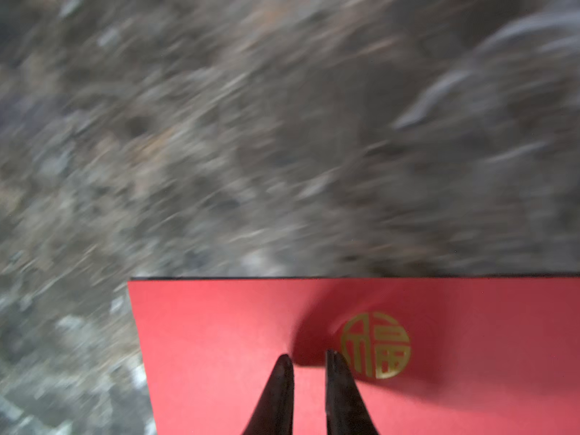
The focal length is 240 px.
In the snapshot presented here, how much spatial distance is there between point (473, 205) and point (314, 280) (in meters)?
0.06

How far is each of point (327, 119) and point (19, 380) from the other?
9.02 inches

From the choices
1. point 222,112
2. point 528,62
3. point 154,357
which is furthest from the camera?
point 154,357

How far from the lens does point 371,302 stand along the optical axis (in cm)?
8.8

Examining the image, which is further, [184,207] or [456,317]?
[184,207]

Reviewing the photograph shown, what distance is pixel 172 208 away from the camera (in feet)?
0.36

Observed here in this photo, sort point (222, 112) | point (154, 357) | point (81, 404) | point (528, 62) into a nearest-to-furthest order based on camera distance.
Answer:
point (528, 62) → point (222, 112) → point (154, 357) → point (81, 404)

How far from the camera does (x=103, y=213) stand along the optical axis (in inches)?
4.77

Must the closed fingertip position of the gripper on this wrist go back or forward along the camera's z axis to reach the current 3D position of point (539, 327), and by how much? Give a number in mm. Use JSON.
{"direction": "back", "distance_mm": 21}

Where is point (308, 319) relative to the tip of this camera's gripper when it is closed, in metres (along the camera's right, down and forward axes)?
(0.000, -0.015, 0.003)

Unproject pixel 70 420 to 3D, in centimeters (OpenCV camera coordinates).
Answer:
(-12.9, 11.2, 15.0)

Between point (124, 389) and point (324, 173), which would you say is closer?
point (324, 173)

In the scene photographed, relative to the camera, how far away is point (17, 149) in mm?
131

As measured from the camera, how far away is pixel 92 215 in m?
0.12

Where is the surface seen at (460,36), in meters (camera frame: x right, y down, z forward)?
(0.052, -0.051, 0.071)

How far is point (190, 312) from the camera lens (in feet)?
0.37

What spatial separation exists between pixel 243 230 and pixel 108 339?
0.319ft

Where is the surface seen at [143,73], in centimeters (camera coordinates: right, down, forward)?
(-5.9, -5.4, 10.5)

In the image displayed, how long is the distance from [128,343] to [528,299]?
172 mm

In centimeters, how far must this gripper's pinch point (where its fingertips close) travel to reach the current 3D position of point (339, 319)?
2.0

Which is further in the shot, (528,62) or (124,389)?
(124,389)

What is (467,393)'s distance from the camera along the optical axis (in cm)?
8.2

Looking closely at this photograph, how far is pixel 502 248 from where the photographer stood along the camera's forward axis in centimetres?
7.5

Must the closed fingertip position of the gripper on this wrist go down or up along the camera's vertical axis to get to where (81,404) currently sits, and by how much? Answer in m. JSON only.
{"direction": "down", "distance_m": 0.047}

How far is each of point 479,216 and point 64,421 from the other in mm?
239

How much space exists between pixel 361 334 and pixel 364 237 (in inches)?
1.37

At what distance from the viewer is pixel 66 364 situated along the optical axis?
0.472ft
